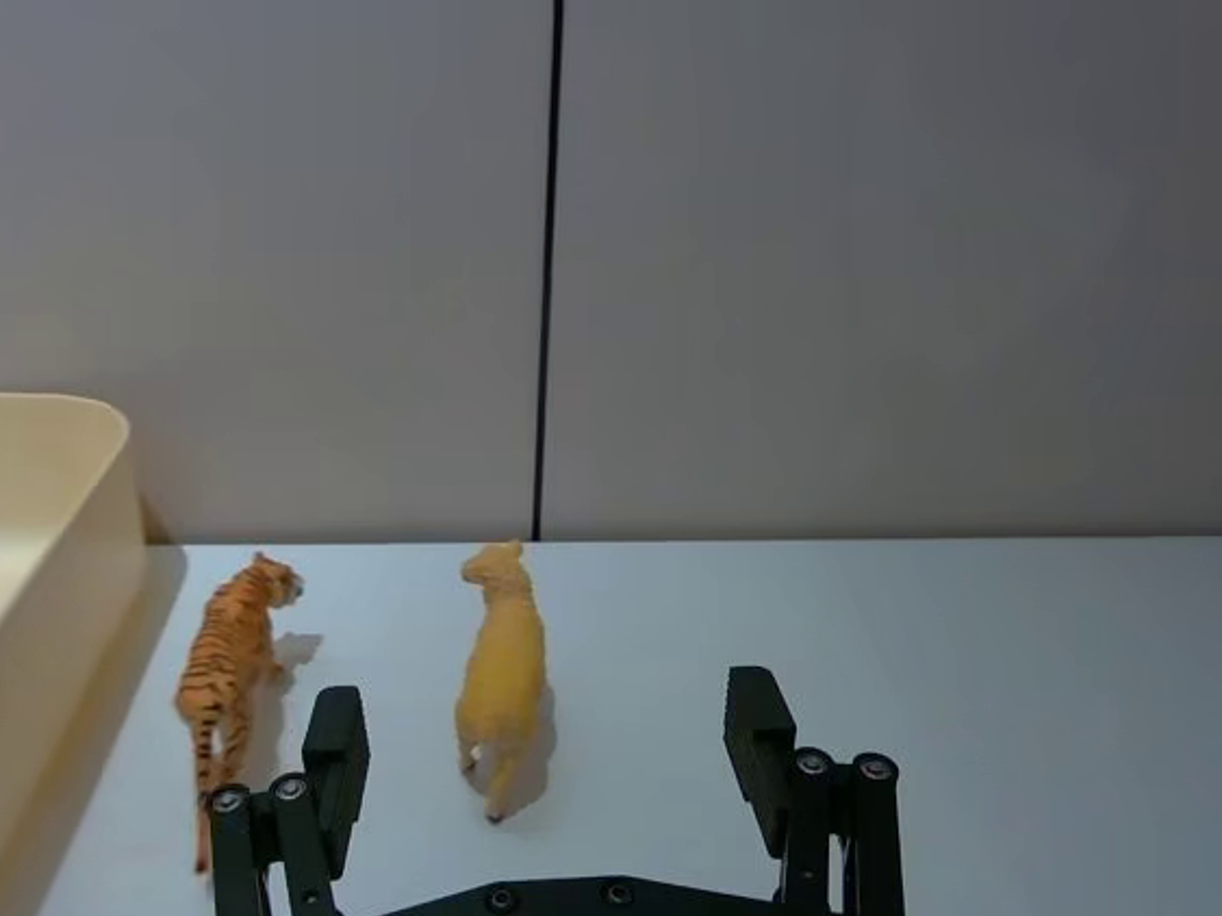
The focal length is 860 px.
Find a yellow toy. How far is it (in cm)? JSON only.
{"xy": [504, 673], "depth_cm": 28.7}
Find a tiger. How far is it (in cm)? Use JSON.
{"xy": [235, 652], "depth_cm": 30.0}
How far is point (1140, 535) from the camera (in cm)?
46.0
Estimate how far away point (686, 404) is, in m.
0.400
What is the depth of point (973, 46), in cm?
31.9
